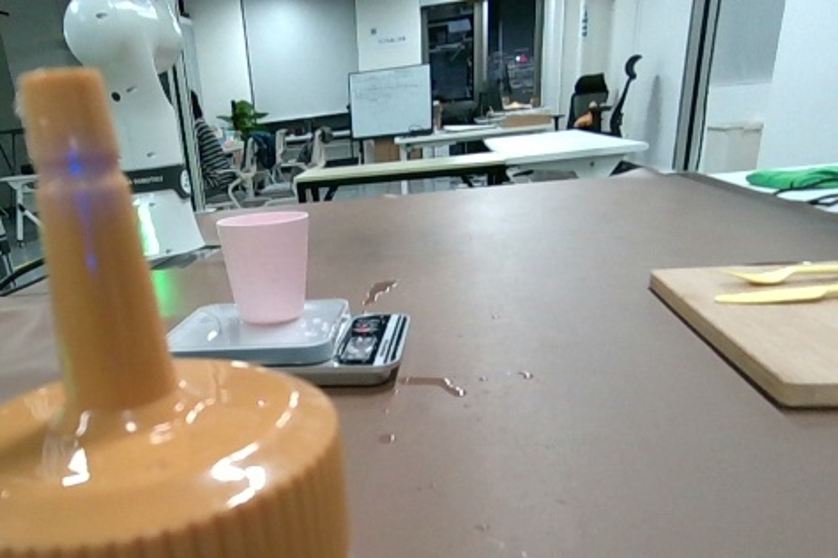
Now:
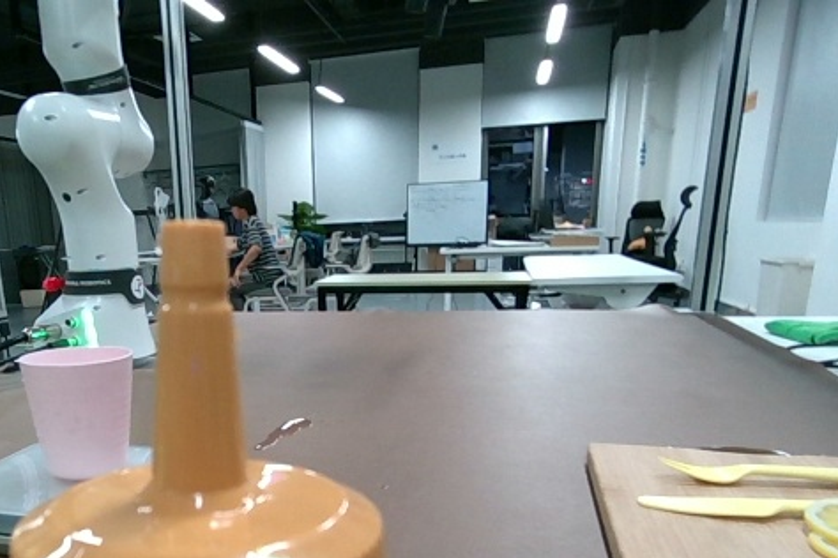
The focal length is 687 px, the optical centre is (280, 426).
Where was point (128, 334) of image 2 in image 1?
[182, 228]
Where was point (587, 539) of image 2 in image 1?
[681, 331]
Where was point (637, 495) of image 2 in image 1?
[712, 296]
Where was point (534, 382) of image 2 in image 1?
[567, 238]
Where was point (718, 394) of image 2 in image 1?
[728, 232]
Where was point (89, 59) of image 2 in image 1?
out of view
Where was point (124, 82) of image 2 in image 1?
out of view
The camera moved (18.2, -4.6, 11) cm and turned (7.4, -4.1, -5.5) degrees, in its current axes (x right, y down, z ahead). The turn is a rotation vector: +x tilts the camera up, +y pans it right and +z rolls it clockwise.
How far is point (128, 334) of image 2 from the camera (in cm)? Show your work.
In image 1: (182, 228)
Lens distortion: small
Without the rotation = (182, 228) rotated by (-7.4, 4.1, 5.5) degrees = (248, 316)
Parallax in x = 248 − 128 = 120 px
Pixels from centre = 248 − 280 = -32 px
Depth = (focal length × move right − pixels from centre × move ahead) / parallax = (687 × 18.2 − (-32) × 11) / 120 = (12503.4 − (-352)) / 120 = 12855.4 / 120 = 107.1 cm
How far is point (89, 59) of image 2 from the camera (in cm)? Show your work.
In image 1: out of view, so can't triangulate
Depth ≈ 95.4 cm
